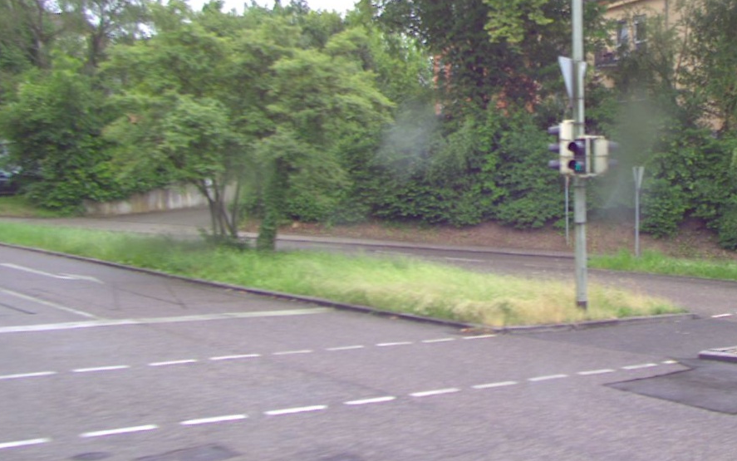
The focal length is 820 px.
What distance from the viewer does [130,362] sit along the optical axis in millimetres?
8905

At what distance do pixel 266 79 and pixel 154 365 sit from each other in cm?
1301

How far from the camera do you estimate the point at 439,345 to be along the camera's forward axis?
10106mm

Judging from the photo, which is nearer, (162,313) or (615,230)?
(162,313)

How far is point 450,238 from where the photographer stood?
3147 centimetres

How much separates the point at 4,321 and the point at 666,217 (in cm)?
2375

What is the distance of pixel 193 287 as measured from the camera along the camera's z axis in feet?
54.5

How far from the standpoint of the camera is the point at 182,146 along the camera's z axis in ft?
62.4

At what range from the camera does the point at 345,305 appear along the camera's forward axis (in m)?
14.1

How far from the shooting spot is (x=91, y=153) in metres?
37.2

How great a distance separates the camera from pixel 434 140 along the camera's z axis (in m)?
34.5

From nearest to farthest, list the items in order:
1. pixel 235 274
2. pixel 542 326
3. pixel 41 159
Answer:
pixel 542 326, pixel 235 274, pixel 41 159

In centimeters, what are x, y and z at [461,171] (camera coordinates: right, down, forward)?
(365, -219, 3183)

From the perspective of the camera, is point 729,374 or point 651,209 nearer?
point 729,374

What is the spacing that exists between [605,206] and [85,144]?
72.1 feet

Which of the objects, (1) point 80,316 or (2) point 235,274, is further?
(2) point 235,274

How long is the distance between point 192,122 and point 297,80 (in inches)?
107

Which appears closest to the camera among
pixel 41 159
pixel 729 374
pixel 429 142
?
pixel 729 374

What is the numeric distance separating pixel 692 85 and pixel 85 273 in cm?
2668

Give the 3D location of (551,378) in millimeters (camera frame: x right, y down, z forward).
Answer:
(1824, 1411, 8005)

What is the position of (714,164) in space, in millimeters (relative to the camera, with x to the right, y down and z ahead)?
(13172, -2431, 30072)

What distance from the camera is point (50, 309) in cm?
1328

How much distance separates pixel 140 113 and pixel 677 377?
14.6 metres
